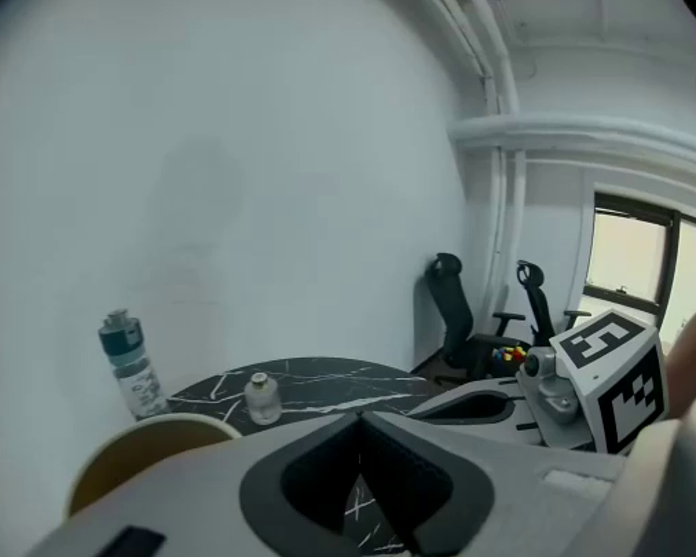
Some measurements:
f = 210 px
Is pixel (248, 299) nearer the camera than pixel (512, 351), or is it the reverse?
Pixel (248, 299) is closest.
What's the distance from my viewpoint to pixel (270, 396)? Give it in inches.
It's roughly 13.8 inches from the lens.
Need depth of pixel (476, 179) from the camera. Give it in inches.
The depth is 65.3 inches.
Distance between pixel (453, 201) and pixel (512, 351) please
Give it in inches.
Estimated: 48.1 inches.
